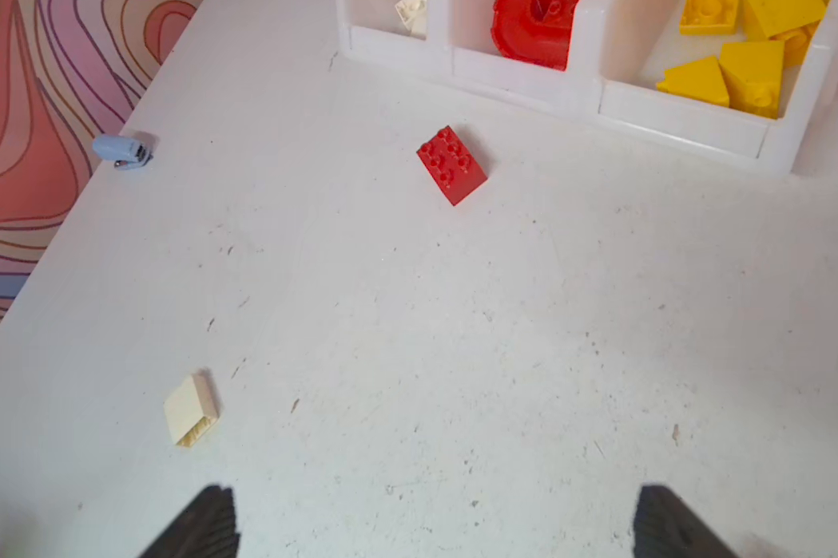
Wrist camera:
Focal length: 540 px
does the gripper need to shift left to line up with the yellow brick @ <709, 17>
no
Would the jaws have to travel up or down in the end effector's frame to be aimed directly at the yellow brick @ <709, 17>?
up
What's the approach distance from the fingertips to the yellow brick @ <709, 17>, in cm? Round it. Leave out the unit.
30
